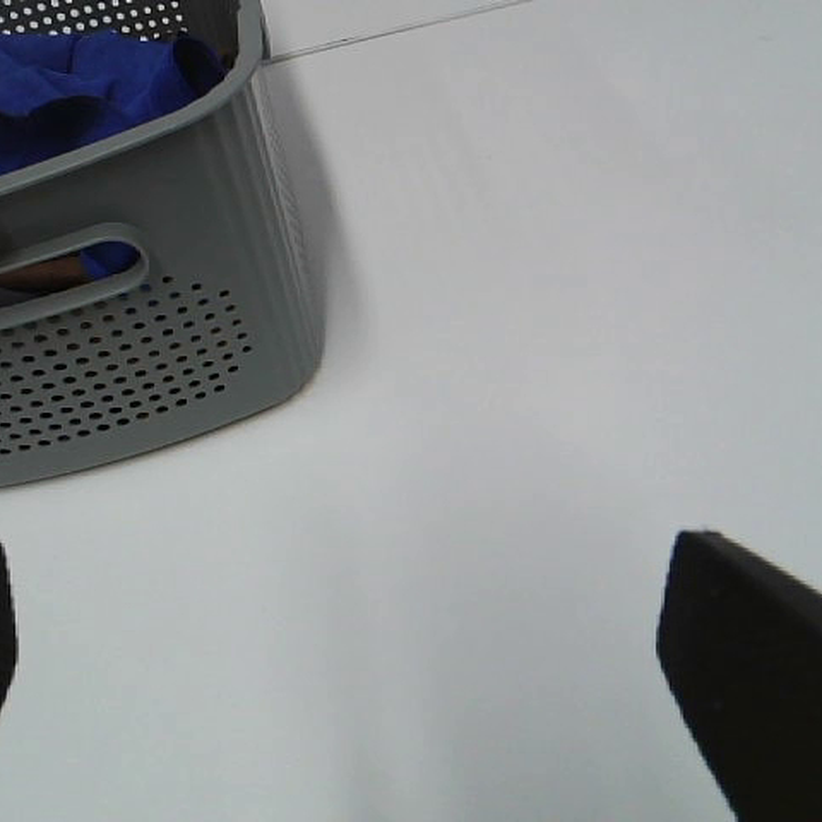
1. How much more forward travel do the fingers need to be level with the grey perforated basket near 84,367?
10.4 in
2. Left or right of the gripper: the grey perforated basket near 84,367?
left
